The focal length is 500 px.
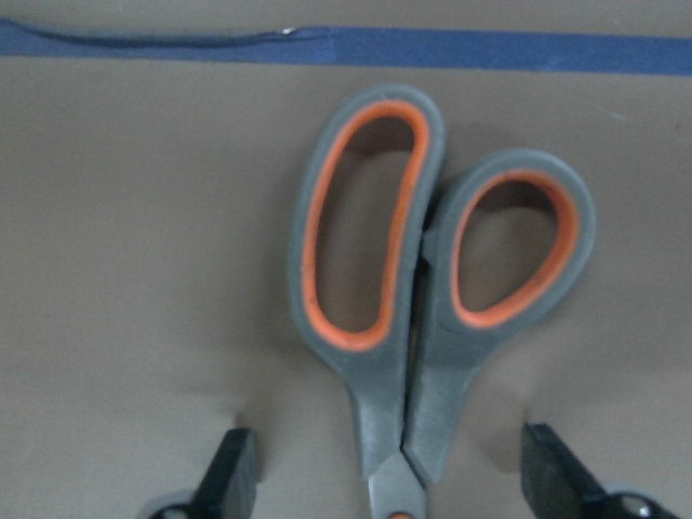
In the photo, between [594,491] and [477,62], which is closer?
[594,491]

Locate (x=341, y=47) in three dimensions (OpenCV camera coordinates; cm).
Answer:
(-0.2, -5.7, 13.4)

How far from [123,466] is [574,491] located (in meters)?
0.121

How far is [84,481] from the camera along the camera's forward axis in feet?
0.478

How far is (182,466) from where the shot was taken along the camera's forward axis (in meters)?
0.146

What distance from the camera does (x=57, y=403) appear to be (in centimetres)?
14.3

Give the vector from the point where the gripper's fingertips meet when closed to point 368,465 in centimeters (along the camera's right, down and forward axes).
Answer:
(-0.6, -0.1, -2.0)

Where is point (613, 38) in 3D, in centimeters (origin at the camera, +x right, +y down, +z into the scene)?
(7.2, -6.1, 13.6)

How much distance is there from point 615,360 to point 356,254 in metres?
0.082

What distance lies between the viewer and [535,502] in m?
0.138

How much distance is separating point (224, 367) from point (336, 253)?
0.046 meters

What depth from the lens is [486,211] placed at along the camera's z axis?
0.140 m

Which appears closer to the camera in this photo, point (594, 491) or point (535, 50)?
point (594, 491)

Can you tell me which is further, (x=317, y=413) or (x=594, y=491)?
(x=317, y=413)

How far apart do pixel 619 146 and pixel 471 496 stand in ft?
0.359

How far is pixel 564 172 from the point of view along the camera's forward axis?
0.430 ft

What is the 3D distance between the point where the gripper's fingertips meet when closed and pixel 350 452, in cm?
1.8

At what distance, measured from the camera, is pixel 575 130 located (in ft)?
0.453

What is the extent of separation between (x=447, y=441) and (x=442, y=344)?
0.029 meters

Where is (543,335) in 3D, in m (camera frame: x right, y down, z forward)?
(0.056, 0.021, 0.144)

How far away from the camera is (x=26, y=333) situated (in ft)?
0.461

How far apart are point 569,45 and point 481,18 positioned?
0.025 meters

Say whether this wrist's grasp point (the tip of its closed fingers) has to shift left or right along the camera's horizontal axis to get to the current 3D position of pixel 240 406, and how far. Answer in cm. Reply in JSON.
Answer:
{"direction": "left", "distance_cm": 4.3}

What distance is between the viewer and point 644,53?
136 millimetres
